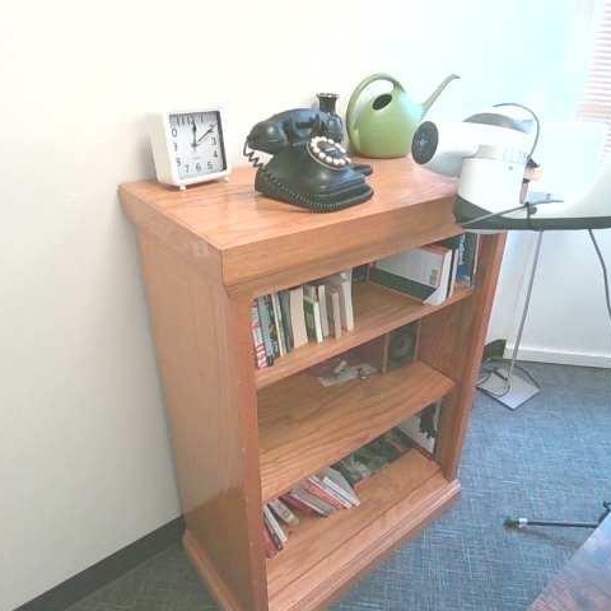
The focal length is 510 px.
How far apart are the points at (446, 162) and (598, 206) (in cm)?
24.1
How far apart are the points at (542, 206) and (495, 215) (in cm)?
6.8
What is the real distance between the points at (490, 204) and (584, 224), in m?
0.137
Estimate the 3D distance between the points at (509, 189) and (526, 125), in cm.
9.4
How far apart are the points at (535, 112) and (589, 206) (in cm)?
30.9
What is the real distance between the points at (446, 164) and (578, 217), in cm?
22.2
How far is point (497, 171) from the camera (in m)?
0.762
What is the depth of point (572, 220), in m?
0.704
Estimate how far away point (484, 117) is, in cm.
77.3
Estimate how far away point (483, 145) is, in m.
0.765
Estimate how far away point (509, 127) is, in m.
0.748
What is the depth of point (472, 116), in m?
0.795
